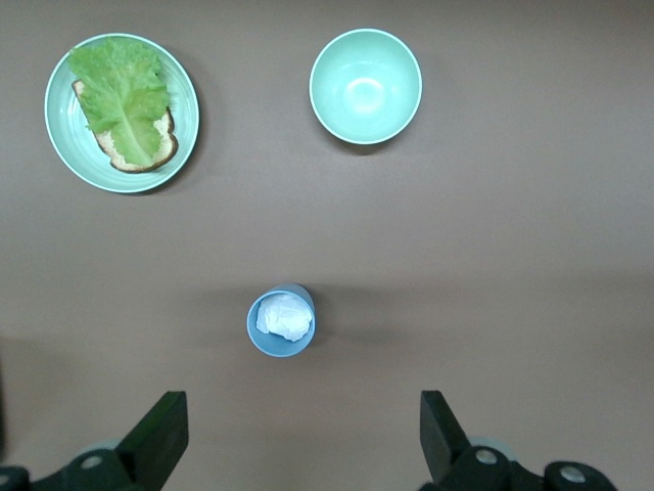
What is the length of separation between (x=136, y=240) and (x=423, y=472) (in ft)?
1.753

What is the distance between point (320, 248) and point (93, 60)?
0.372 meters

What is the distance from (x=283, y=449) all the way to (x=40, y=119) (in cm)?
57.4

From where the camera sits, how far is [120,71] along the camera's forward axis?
19.38 inches

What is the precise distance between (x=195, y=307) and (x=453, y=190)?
393mm

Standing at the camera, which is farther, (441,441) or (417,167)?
(417,167)

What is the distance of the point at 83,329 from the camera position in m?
0.564

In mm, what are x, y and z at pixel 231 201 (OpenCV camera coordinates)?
(-135, -67, 542)

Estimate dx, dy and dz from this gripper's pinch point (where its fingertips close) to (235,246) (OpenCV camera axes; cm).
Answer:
(-12.1, -6.8, 38.5)

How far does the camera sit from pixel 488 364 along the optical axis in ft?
1.853

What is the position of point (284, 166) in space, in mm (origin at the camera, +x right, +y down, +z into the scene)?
(-62, -113, 536)

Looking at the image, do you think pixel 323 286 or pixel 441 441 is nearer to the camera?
pixel 441 441

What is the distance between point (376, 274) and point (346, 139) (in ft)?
0.616

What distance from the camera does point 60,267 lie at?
0.554 meters

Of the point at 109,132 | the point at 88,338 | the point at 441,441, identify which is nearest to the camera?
the point at 441,441

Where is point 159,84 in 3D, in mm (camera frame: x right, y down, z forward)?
(-215, -209, 497)

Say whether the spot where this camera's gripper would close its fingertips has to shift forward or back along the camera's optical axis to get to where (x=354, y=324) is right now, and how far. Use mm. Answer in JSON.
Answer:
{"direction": "forward", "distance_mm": 396}

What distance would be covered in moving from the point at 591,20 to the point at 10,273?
33.80 inches

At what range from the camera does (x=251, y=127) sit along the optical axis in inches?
20.87

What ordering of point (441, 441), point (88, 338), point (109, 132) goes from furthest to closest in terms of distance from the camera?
1. point (88, 338)
2. point (109, 132)
3. point (441, 441)

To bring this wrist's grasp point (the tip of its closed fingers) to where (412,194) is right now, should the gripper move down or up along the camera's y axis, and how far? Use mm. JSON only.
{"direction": "up", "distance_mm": 137}

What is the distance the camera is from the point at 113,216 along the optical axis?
0.545 m

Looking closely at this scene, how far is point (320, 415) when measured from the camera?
576 mm

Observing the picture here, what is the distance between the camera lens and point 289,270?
0.553 metres

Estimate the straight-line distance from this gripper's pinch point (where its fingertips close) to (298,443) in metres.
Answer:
0.474

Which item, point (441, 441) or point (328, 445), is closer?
point (441, 441)

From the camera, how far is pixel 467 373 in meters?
0.567
